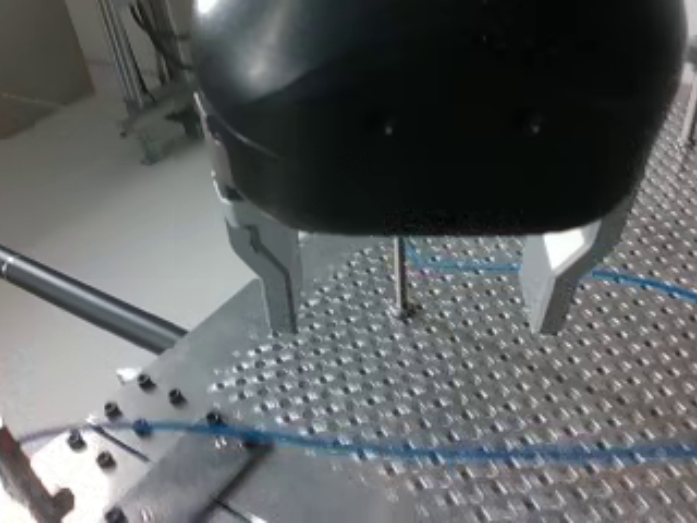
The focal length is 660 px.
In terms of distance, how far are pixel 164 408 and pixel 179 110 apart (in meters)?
1.961

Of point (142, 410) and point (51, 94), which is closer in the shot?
point (142, 410)

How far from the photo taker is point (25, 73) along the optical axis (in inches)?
101.45

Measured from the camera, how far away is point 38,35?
2580 mm

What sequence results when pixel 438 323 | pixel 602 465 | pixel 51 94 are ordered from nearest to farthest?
1. pixel 602 465
2. pixel 438 323
3. pixel 51 94

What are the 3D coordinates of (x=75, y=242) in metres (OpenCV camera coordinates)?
(-0.783, -0.052, 1.926)

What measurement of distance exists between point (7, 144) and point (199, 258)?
1.182 metres

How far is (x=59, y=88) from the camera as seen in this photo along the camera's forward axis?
270.6 centimetres

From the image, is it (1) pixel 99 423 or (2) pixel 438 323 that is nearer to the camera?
(1) pixel 99 423

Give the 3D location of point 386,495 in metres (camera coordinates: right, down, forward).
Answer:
(0.022, 0.137, 0.382)

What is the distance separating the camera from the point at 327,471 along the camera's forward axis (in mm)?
399

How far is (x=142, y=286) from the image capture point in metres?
1.729

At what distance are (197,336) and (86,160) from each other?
2.036m

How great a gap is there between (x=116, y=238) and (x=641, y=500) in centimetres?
176.9

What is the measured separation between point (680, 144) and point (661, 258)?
200 millimetres

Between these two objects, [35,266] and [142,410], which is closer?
[142,410]

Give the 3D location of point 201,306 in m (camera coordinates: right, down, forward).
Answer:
(-0.363, 0.111, 1.643)

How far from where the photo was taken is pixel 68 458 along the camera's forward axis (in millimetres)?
425

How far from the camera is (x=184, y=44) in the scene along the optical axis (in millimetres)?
2217

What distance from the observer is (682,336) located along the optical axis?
1.512ft

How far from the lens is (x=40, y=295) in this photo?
63.5cm

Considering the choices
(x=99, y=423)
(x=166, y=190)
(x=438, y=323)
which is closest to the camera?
(x=99, y=423)

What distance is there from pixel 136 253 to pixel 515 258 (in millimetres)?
1483
